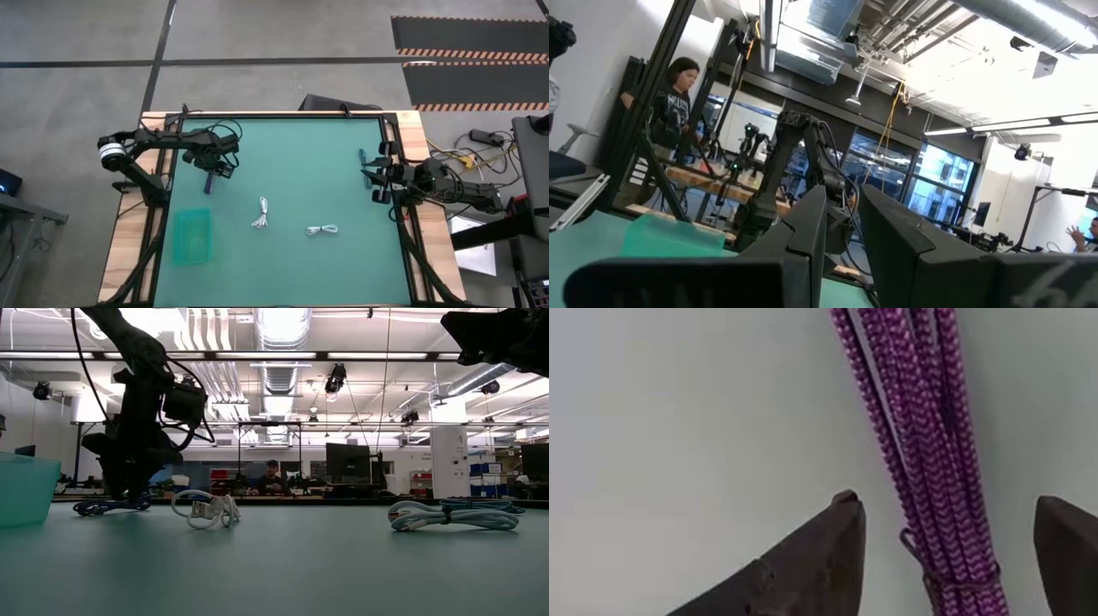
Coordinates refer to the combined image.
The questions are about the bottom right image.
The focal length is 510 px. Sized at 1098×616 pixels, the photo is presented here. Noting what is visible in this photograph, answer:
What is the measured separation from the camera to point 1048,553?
0.303 feet

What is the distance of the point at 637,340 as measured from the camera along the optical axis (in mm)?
133

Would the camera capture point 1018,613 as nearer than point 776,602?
No

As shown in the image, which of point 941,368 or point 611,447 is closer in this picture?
point 941,368

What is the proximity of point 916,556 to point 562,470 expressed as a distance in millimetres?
103

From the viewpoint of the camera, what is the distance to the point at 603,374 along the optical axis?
140 mm

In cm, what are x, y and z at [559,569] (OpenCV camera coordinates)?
(-7.9, 3.2, 17.2)

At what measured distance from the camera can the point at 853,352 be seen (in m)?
0.109

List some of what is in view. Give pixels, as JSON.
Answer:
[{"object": "purple braided cable", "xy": [910, 376]}]

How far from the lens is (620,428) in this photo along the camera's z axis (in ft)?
0.476

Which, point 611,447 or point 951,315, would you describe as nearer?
point 951,315

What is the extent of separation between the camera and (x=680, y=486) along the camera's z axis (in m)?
0.147

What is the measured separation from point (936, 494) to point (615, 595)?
0.112 m

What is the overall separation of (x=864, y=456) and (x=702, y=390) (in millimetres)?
44

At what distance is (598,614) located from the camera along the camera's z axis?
0.174 metres

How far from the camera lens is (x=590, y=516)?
16.0 cm

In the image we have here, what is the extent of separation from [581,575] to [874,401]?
0.113 m

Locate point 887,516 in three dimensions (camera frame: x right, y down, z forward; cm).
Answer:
(1.7, 1.4, 13.0)
